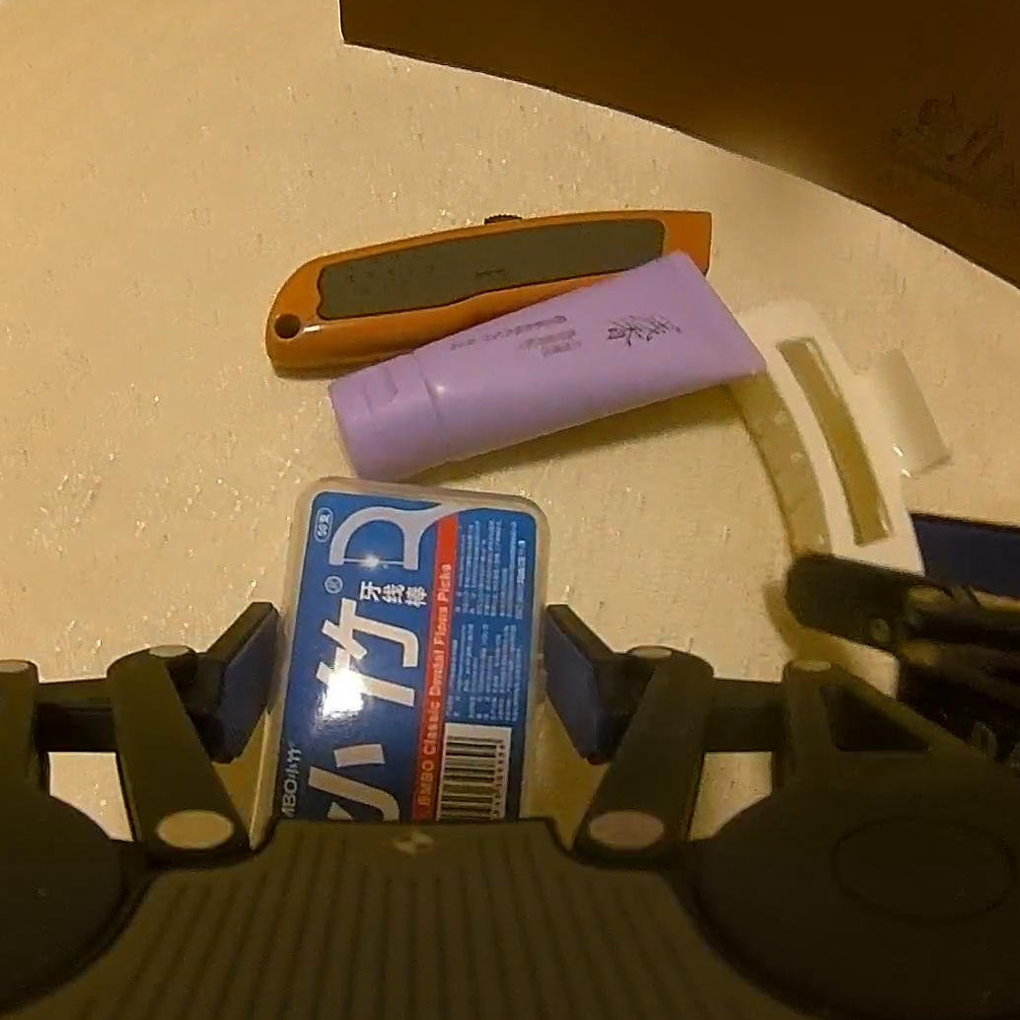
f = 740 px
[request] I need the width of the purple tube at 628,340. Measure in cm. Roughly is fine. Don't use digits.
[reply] Three centimetres
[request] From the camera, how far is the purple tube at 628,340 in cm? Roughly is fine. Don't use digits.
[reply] Eighteen centimetres
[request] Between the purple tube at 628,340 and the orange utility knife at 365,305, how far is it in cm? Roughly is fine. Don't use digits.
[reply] Seven centimetres
